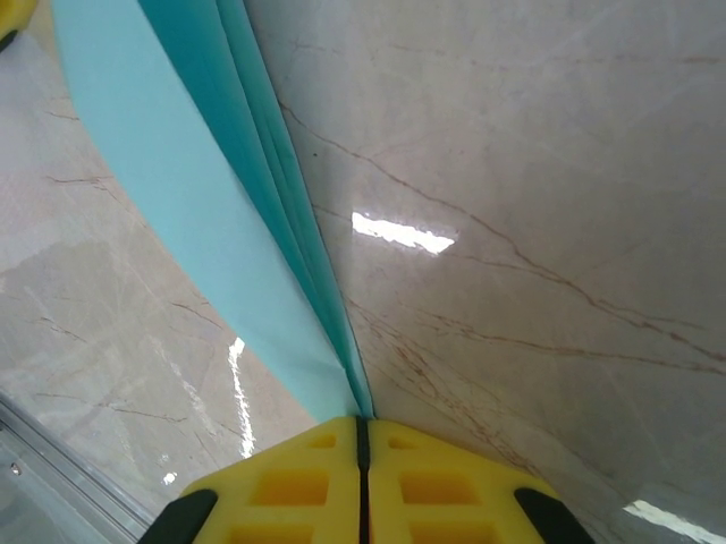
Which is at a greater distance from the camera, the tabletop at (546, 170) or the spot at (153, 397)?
spot at (153, 397)

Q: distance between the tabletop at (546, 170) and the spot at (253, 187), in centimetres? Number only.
4.6

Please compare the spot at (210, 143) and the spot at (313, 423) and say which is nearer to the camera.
spot at (210, 143)

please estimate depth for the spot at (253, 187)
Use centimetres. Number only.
7.6

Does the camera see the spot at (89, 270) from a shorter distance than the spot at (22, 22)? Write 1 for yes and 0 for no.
0

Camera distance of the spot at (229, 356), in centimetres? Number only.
11.0

